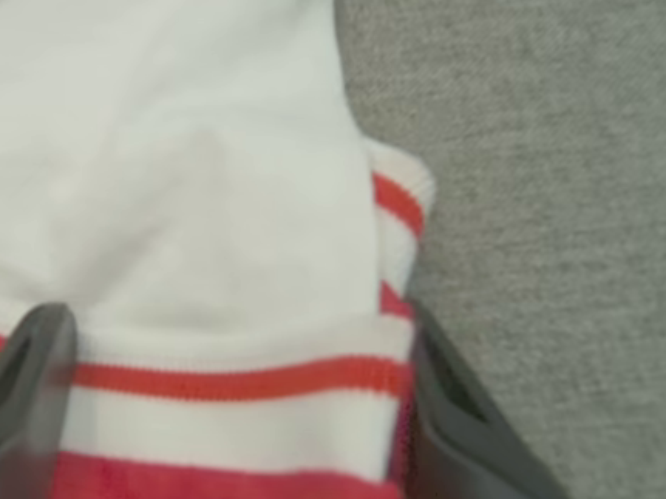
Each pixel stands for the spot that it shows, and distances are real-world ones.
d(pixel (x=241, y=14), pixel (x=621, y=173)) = 63 millimeters.
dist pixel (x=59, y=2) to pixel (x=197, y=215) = 54 millimeters.
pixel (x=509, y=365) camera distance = 103 millimeters.
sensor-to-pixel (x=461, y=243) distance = 113 millimeters.
